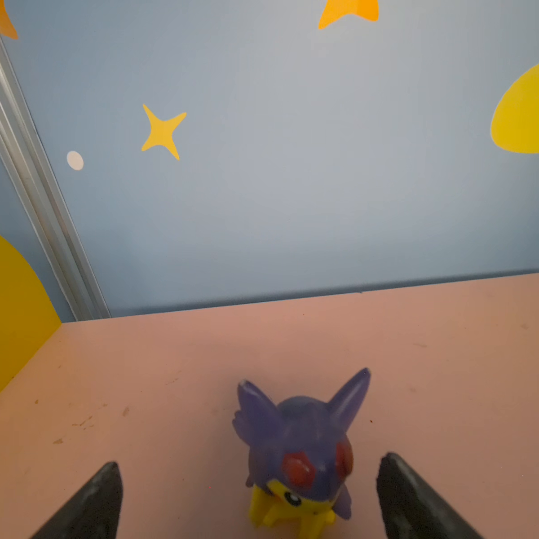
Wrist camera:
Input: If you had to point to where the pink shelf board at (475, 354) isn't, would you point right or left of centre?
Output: left
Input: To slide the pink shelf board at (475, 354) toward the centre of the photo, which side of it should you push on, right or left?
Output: right
